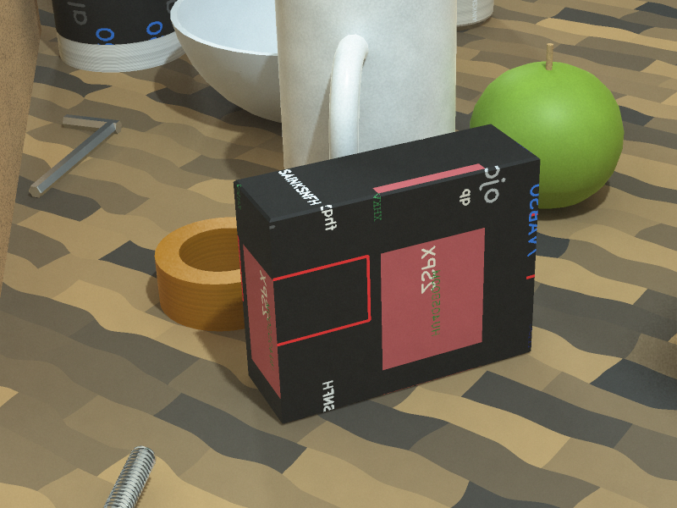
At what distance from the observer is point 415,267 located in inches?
15.82

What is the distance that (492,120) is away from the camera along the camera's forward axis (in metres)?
0.504

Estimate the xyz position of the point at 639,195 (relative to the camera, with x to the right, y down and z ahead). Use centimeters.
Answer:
(12.3, -2.4, 53.6)

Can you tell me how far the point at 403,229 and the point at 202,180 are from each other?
0.186m

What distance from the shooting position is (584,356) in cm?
43.6

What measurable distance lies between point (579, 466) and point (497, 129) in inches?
4.34

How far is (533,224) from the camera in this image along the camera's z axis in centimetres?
41.4

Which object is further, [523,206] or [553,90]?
[553,90]

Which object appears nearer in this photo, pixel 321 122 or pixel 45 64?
pixel 321 122

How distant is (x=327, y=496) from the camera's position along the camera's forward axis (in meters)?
0.378

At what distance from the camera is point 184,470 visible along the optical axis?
390 mm

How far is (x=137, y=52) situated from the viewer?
672 millimetres

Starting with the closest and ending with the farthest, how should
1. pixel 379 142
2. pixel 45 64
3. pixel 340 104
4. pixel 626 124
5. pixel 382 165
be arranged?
pixel 382 165 → pixel 340 104 → pixel 379 142 → pixel 626 124 → pixel 45 64

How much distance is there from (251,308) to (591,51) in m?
0.336

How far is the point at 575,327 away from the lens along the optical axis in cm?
45.1

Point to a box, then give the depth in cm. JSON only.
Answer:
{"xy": [387, 267], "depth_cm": 39.7}

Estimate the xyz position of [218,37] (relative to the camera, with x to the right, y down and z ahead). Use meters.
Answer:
(-0.059, -0.106, 0.643)

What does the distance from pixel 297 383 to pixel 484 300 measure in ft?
0.218
